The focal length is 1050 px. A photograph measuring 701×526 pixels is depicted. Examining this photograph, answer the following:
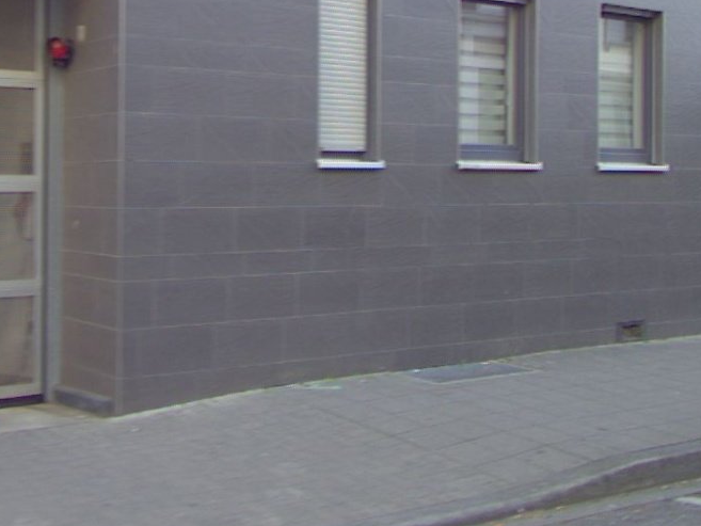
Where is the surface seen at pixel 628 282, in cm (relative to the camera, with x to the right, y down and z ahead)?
(238, 13, 1022)

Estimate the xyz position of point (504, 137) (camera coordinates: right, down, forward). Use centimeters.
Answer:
(123, -102, 920)

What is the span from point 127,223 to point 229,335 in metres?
1.08

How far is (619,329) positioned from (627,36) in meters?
2.61

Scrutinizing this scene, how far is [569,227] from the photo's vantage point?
961 centimetres

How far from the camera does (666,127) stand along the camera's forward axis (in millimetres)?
10466

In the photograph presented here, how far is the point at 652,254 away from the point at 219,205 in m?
4.86

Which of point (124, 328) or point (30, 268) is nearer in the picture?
point (124, 328)

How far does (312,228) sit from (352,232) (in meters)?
0.39

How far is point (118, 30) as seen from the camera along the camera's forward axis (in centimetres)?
650

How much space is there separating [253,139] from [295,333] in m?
1.40

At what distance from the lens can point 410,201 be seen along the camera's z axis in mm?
8325

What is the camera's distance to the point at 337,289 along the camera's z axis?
7.89 metres

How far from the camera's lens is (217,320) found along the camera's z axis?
716 centimetres

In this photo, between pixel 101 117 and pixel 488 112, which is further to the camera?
pixel 488 112

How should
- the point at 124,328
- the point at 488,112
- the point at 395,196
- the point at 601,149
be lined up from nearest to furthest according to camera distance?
1. the point at 124,328
2. the point at 395,196
3. the point at 488,112
4. the point at 601,149

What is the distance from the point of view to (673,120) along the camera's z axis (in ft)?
34.7

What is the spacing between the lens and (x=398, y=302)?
835 cm

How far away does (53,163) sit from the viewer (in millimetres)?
7146

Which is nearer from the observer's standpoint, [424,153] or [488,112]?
[424,153]

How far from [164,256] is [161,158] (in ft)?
2.04

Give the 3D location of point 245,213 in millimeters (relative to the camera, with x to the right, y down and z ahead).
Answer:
(-722, -319, 7289)

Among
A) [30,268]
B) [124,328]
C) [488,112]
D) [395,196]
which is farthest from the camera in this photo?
[488,112]
